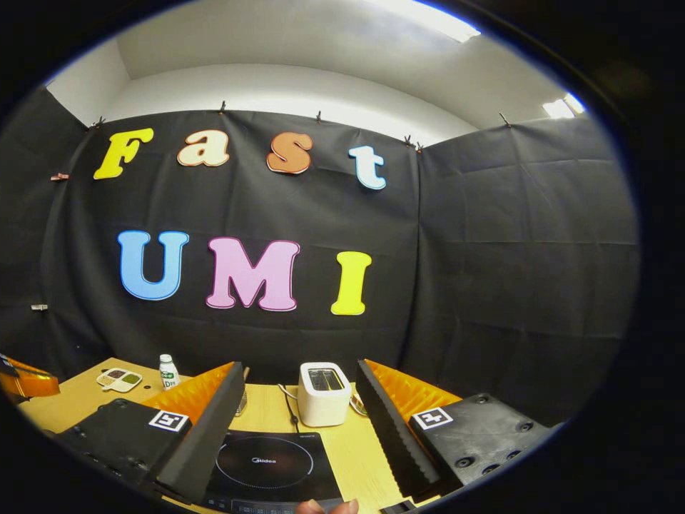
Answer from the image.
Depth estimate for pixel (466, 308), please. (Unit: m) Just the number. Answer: 0.929
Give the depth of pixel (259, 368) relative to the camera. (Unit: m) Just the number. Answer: 0.862
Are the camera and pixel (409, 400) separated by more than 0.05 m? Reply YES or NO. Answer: YES
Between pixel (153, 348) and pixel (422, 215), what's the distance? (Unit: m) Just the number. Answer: 1.614
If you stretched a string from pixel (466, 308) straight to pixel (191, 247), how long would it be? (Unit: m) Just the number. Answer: 1.262
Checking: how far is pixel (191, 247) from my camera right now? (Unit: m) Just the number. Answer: 0.834
